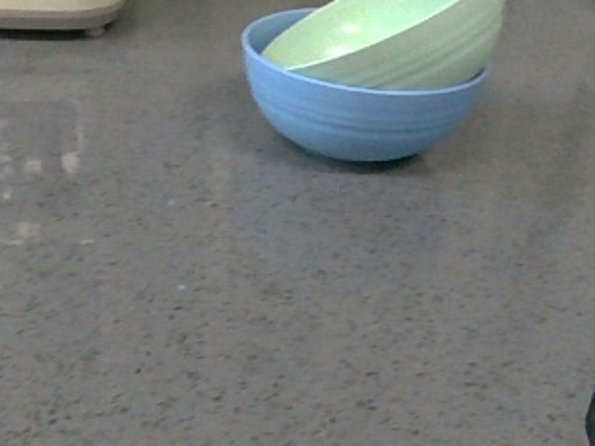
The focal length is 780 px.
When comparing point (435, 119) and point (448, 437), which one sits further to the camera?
point (435, 119)

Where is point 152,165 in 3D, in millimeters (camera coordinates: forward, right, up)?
(414, -79, 31)

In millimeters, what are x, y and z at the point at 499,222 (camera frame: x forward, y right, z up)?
(406, 100, 0)

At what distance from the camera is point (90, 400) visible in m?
0.264

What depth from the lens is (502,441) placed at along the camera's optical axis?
276mm

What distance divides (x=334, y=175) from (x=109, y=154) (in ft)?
0.407

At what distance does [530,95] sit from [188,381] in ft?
1.242

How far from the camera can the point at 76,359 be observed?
28.0 cm

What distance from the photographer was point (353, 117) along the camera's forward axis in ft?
1.334

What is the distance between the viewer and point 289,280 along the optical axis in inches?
13.40

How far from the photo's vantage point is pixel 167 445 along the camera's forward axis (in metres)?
0.253

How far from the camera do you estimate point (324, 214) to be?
392 millimetres

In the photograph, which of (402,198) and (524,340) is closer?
(524,340)

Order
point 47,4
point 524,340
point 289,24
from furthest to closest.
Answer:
point 47,4 > point 289,24 > point 524,340

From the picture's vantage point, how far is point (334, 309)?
0.327 m

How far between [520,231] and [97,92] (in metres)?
0.269

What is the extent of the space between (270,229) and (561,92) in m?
0.302

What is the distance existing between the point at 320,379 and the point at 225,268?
0.076 meters

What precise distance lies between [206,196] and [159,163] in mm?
42

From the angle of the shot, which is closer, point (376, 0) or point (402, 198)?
point (402, 198)

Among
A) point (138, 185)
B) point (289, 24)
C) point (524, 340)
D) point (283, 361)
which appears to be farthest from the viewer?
point (289, 24)

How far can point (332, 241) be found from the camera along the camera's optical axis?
372 mm

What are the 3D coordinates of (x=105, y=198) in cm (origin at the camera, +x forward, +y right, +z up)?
(38.1, -9.7, 1.2)
